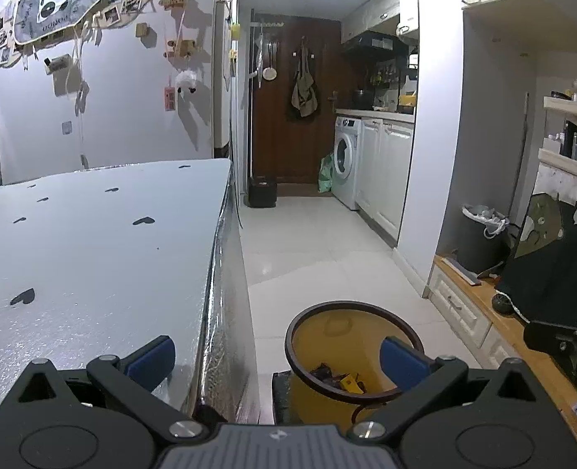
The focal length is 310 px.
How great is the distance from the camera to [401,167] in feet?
6.115

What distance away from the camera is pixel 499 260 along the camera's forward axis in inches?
49.22

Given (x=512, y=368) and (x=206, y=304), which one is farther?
(x=206, y=304)

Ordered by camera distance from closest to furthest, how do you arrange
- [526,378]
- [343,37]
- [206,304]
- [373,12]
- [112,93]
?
1. [526,378]
2. [206,304]
3. [112,93]
4. [373,12]
5. [343,37]

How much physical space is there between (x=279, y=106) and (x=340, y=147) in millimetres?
813

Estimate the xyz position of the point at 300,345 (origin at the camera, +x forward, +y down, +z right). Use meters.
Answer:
(0.580, 0.217, 0.024)

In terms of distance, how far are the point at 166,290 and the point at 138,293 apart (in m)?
0.023

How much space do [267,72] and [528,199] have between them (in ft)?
8.809

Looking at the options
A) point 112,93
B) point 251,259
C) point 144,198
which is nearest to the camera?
point 144,198

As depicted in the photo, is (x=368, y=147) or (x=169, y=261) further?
(x=368, y=147)

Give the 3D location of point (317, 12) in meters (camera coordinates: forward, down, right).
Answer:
(2.637, -2.342, 0.325)

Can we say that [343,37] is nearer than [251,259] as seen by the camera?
No

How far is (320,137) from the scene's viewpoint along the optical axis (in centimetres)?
333.3

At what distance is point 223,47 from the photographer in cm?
109.1

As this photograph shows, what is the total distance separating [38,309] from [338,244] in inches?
80.29

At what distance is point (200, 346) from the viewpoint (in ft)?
0.539

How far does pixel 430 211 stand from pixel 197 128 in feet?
3.947

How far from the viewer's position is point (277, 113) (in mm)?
3159

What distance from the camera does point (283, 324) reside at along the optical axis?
4.374 feet

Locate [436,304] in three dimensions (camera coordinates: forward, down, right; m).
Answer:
(1.464, 0.347, 0.774)

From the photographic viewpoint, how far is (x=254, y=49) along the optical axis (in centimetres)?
270.6

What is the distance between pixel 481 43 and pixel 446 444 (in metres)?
1.634

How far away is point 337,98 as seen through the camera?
10.484ft
